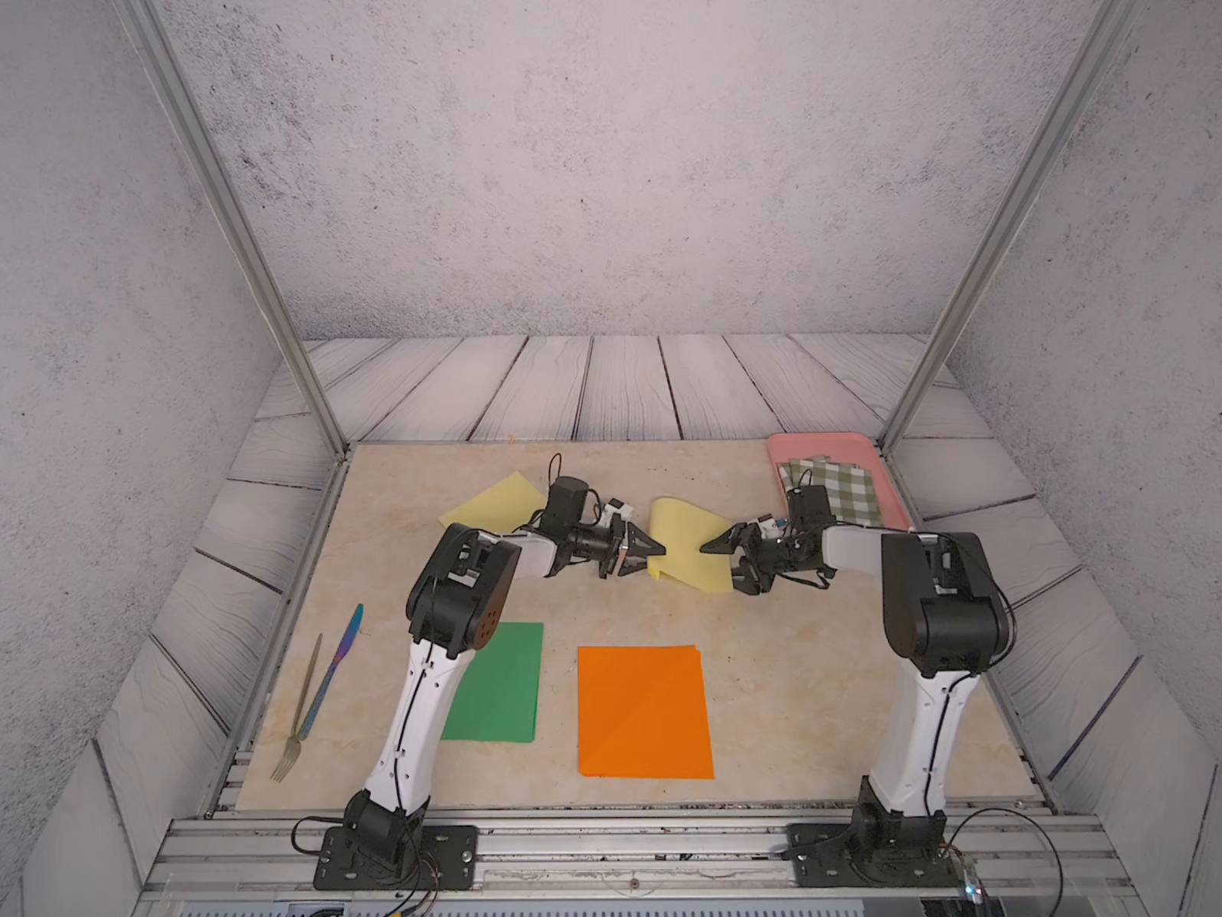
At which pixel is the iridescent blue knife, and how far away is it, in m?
(348, 639), 0.949 m
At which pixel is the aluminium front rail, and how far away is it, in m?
(542, 866), 0.741 m
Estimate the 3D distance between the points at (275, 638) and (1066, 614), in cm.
123.1
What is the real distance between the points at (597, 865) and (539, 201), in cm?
94.8
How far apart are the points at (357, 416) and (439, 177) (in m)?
0.53
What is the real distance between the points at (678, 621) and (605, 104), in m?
0.78
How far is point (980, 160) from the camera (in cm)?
85.2
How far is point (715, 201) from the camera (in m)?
0.90
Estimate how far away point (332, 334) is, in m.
1.07
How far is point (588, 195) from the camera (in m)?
0.89
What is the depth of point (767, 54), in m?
0.76
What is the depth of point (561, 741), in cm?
84.9
